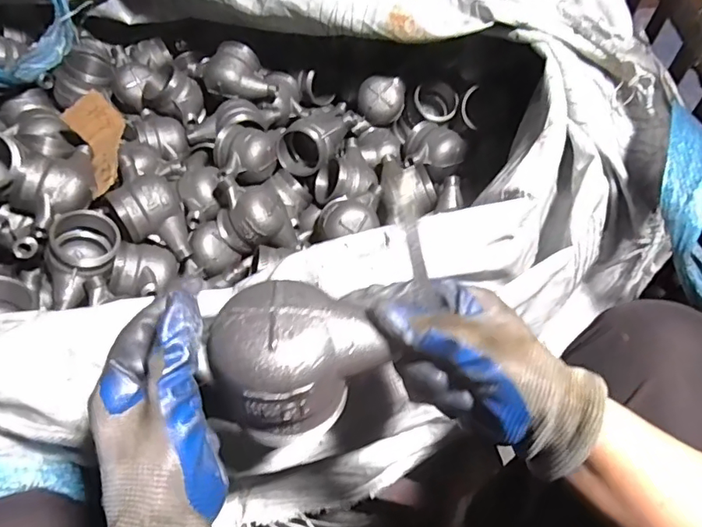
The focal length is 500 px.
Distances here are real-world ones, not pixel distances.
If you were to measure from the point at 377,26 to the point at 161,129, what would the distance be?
37.1 cm

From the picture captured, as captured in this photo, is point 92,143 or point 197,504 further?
point 92,143

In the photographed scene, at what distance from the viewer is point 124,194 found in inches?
25.34

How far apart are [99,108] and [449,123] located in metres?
0.55

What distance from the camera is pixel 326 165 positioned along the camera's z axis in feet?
2.62

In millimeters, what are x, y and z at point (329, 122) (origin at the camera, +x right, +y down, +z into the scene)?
(-35, -223, 793)

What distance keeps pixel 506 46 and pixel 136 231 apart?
1.853 ft

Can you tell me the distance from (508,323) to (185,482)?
19.4 cm

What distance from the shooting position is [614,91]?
26.80 inches

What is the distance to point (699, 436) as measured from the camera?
349 mm

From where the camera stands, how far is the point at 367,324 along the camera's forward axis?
0.962 feet

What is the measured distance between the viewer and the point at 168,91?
83.6 centimetres

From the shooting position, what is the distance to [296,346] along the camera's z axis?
270 millimetres

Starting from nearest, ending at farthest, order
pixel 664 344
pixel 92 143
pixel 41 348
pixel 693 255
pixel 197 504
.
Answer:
pixel 197 504 < pixel 664 344 < pixel 41 348 < pixel 693 255 < pixel 92 143

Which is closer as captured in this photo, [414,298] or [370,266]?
[414,298]

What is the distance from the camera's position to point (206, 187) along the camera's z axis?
73.0cm

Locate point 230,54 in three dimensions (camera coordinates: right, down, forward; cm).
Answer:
(-19.8, -34.1, 81.8)

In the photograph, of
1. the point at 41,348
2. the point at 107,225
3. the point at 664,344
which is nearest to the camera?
the point at 664,344

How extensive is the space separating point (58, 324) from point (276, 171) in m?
0.44

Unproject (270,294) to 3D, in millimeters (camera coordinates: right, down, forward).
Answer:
(-47, 18, 294)

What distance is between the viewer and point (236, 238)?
713 millimetres

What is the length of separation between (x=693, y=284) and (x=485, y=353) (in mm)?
448

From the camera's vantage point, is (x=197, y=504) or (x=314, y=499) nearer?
(x=197, y=504)
